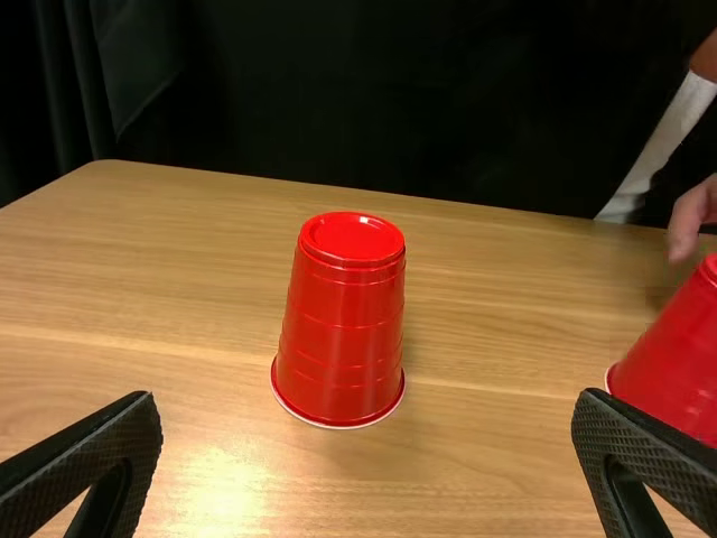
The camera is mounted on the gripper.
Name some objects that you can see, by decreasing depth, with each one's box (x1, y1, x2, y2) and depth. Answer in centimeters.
black curtain: [0, 0, 717, 217]; 58.9 cm
red plastic cup: [606, 256, 717, 448]; 27.9 cm
red plastic cup: [271, 212, 406, 429]; 26.0 cm

